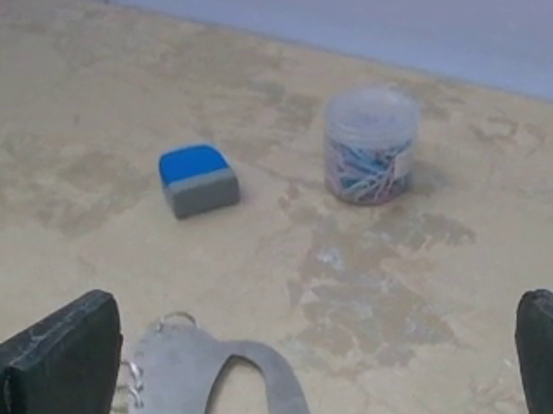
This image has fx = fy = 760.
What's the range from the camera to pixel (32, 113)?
597 mm

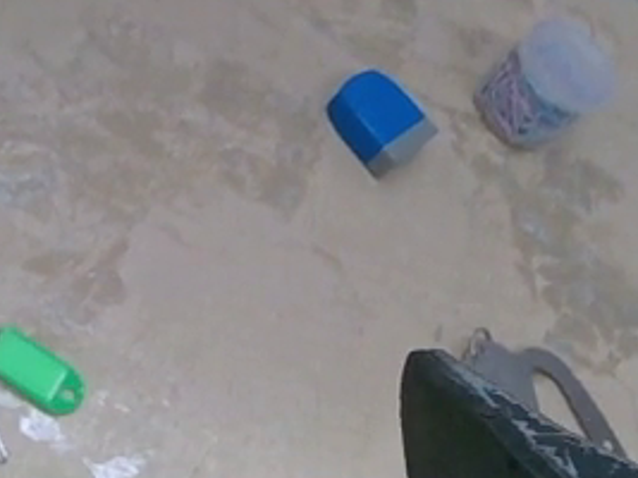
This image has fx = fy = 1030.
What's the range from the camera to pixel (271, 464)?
460 mm

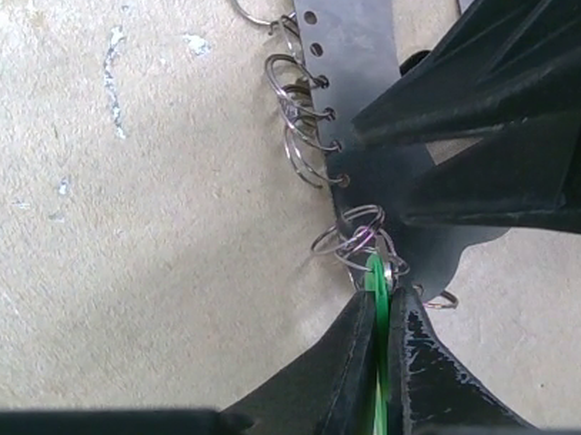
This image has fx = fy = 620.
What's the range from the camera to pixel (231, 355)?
179 mm

